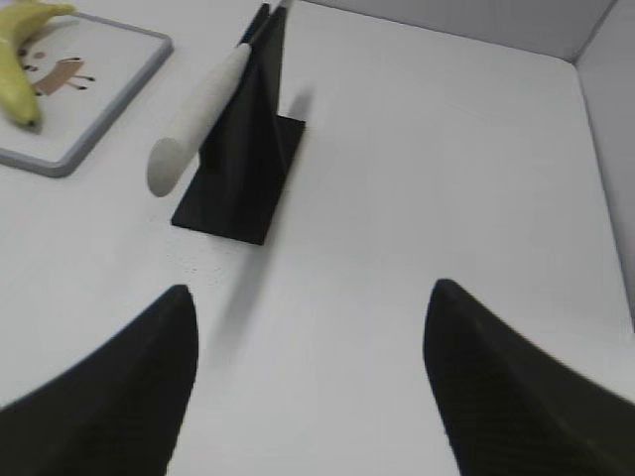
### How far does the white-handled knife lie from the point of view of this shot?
0.268 meters

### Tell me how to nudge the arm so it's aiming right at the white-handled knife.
Left: 0.063 meters, then up: 0.013 meters

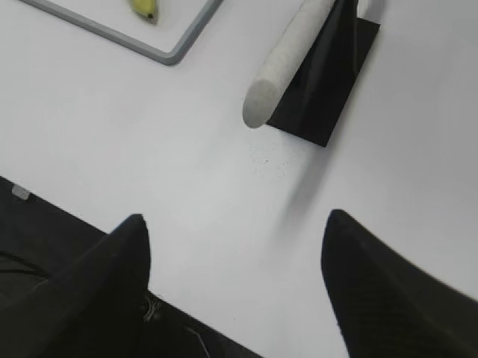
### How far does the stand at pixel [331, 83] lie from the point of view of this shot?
0.362 meters

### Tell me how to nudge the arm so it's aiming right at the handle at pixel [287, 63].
Right: 0.032 meters, then up: 0.039 meters

